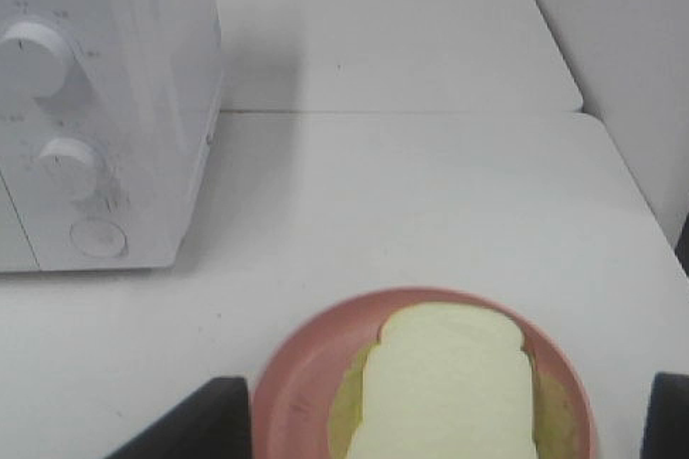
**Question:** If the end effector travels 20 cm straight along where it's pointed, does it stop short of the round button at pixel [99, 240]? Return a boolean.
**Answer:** True

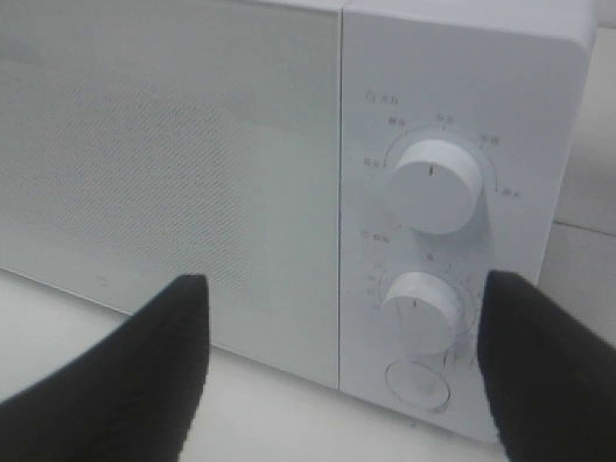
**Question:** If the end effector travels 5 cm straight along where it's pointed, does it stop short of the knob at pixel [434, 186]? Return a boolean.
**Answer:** True

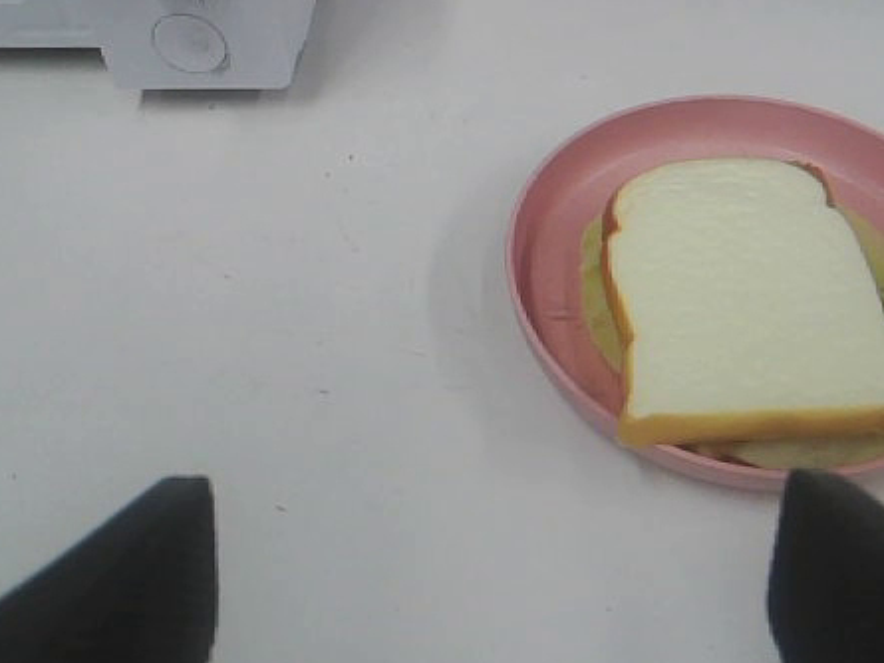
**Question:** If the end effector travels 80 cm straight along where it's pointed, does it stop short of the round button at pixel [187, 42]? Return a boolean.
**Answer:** False

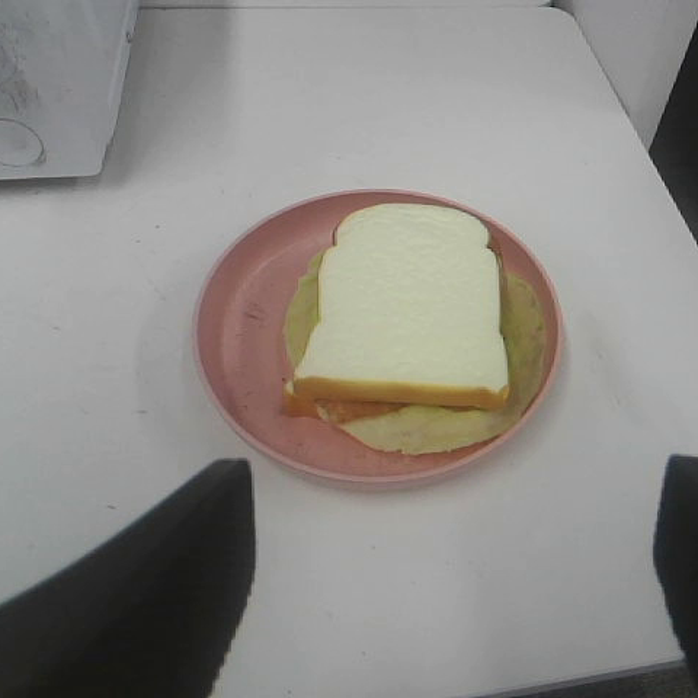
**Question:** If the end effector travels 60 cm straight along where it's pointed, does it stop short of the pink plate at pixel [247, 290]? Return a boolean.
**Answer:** False

